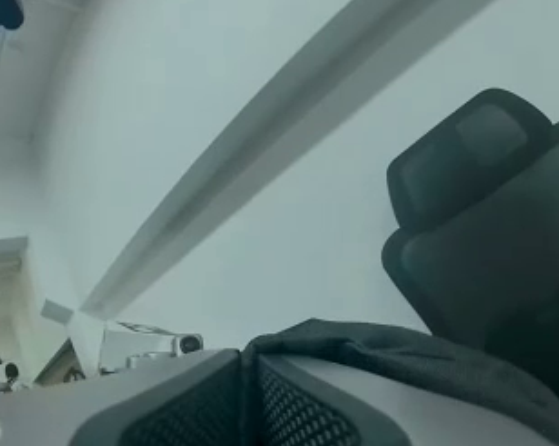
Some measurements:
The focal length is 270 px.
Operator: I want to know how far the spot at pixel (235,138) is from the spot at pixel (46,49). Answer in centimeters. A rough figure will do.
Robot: Around 194 cm, point to point.
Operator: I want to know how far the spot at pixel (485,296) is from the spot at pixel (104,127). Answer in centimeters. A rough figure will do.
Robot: Around 153 cm, point to point.
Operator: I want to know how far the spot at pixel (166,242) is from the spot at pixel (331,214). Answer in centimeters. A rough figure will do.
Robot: Around 77 cm, point to point.
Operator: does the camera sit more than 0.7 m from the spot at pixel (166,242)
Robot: yes
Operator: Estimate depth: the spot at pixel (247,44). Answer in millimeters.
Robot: 668 mm.
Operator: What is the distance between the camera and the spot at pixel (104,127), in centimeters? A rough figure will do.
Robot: 111 cm from the camera.
